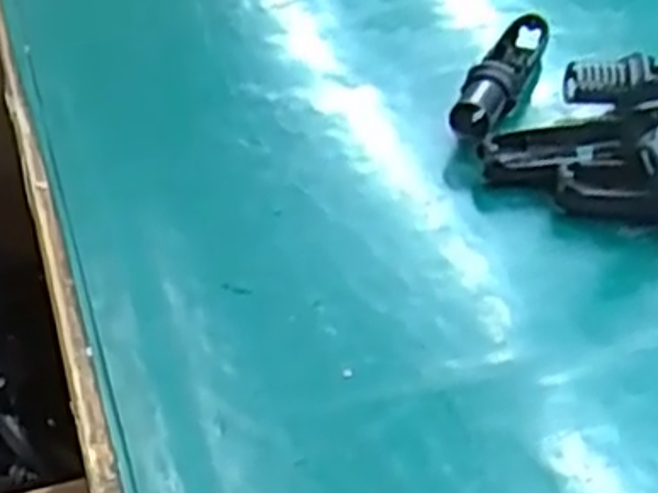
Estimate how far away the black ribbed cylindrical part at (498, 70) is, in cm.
59.8
